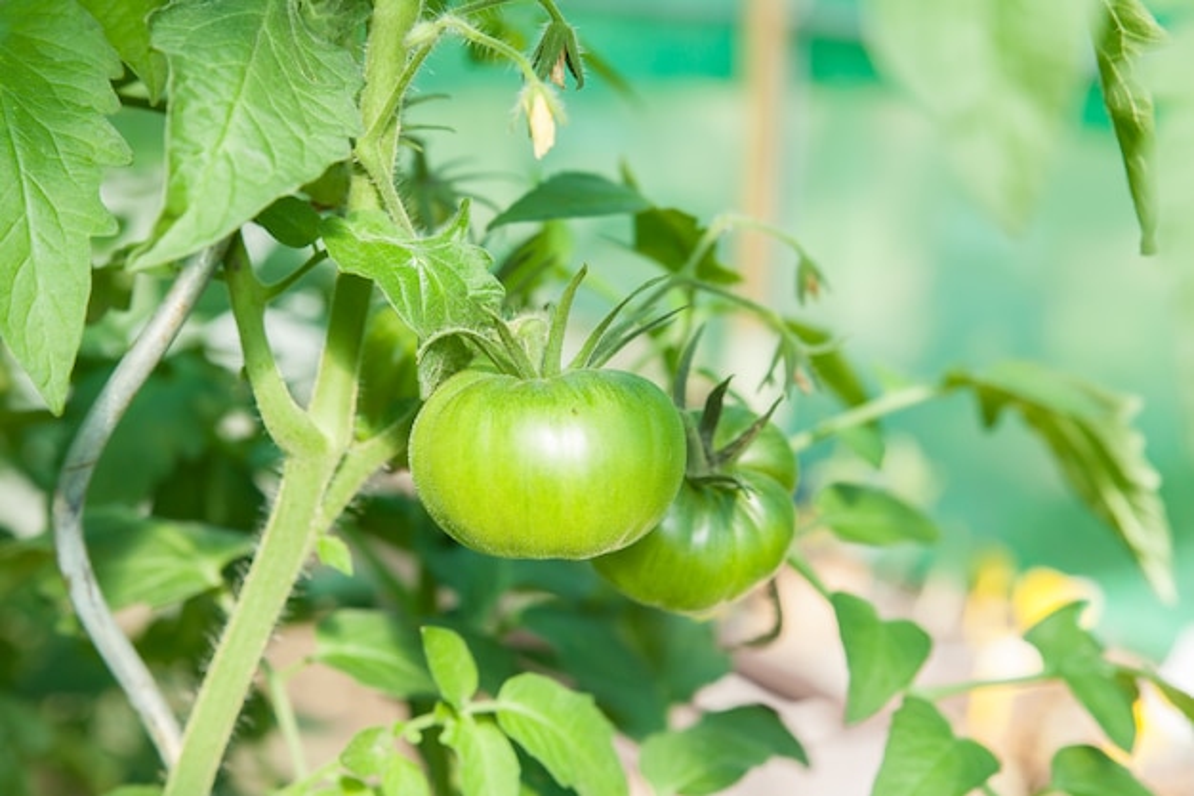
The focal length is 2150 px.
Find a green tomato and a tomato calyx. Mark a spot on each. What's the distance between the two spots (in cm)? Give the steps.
Green tomato: at (548, 460), depth ≈ 51.9 cm
Tomato calyx: at (548, 335), depth ≈ 55.6 cm
Difference across the image ≈ 3.2 cm
Depth difference = 55.6 - 51.9 = 3.7 cm
Total distance = sqrt(difference across the image^2 + depth difference^2) = sqrt(3.2^2 + 3.7^2) = 4.9 cm
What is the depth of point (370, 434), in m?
0.626
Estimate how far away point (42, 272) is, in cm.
51.6
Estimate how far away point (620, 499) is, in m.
0.523
